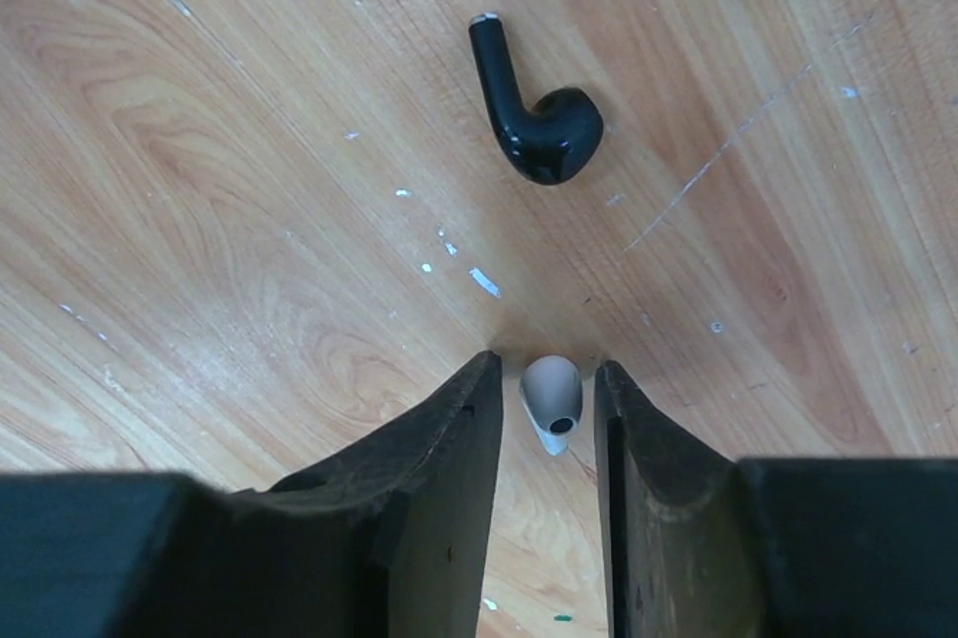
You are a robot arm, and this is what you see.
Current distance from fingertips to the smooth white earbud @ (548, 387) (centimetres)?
0.5
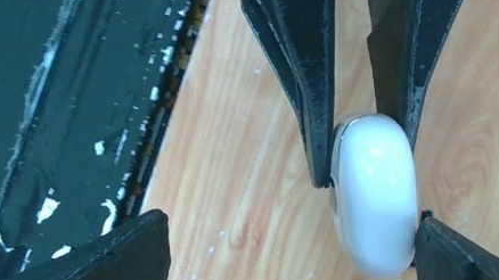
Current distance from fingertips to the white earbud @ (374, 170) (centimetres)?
3.0
